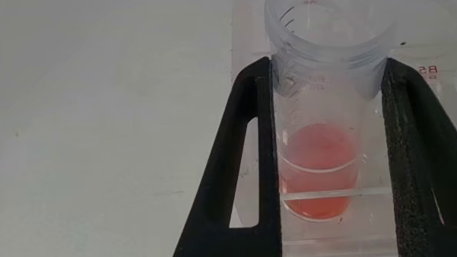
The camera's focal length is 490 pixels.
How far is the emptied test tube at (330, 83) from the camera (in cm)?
12.4
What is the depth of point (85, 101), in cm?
24.7
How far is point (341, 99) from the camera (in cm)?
12.2
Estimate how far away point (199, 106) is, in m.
0.242
